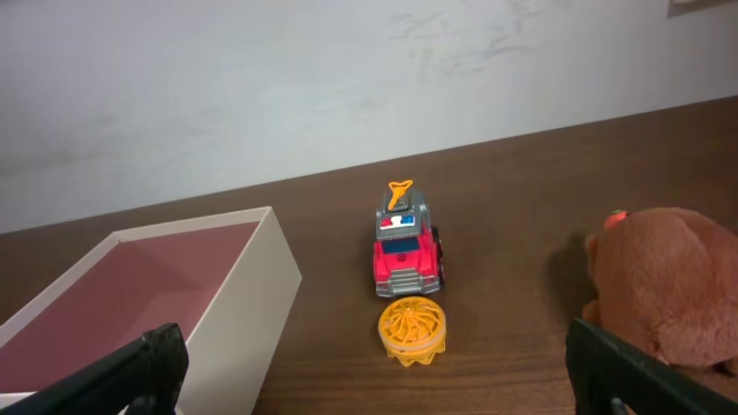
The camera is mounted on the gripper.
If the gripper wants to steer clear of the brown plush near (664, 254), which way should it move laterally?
left
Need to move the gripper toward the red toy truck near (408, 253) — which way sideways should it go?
right
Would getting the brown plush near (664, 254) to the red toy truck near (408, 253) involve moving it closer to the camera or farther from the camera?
farther
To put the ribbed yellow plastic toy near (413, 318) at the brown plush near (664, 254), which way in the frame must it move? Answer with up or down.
up
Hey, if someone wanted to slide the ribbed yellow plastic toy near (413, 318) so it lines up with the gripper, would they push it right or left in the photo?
left
